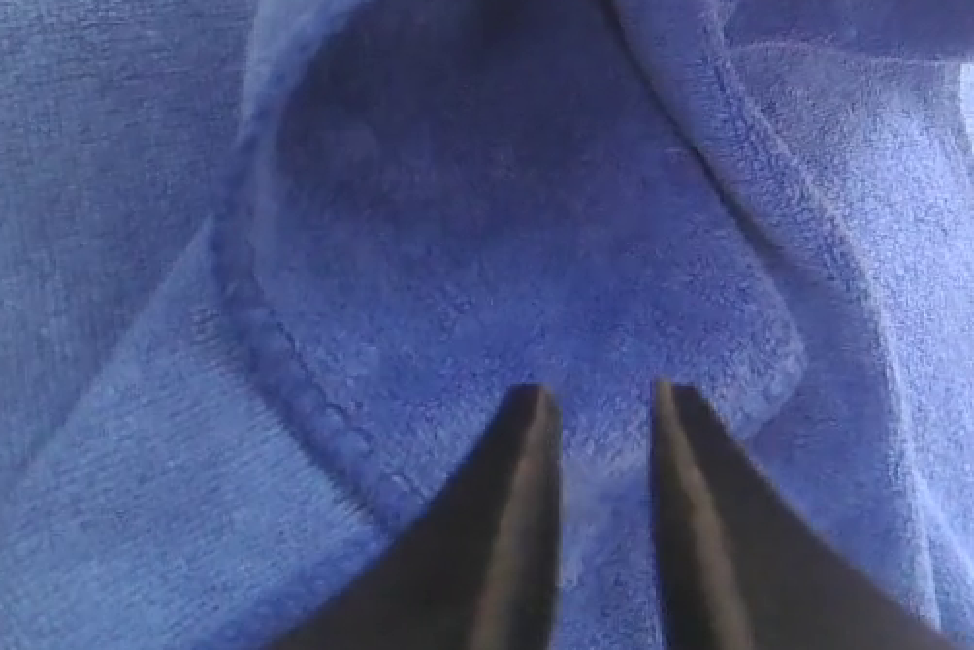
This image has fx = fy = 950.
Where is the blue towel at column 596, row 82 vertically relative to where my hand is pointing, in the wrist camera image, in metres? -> 0.03 up
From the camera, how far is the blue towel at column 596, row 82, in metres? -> 0.19
